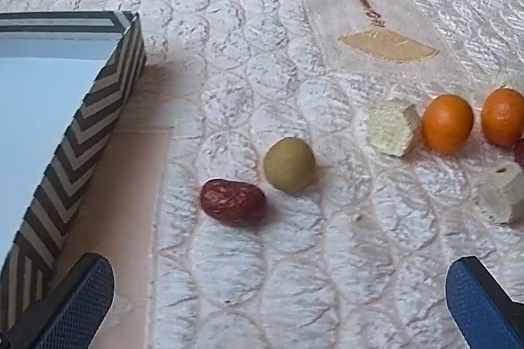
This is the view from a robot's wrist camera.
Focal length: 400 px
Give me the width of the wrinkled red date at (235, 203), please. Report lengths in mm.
18 mm
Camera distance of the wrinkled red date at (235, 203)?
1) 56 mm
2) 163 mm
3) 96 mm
2
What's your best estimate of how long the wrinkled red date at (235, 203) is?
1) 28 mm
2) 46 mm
1
